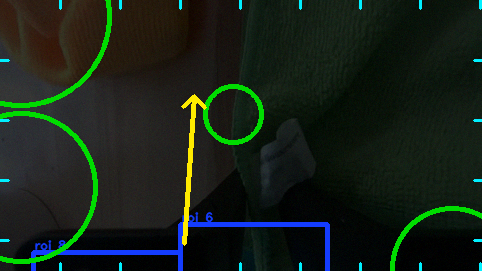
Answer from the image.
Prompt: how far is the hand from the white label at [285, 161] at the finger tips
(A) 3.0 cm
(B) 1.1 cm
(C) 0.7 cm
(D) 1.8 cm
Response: (A)

